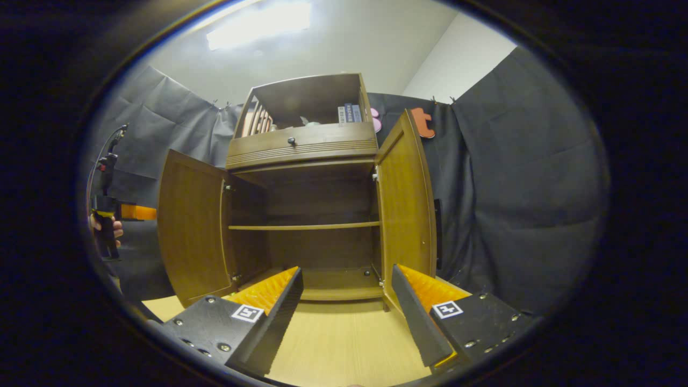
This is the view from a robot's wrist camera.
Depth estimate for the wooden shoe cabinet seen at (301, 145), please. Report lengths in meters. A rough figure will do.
Approximately 0.57 m
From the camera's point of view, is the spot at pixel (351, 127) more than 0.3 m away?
Yes
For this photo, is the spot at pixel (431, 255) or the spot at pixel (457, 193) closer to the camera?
The spot at pixel (431, 255)
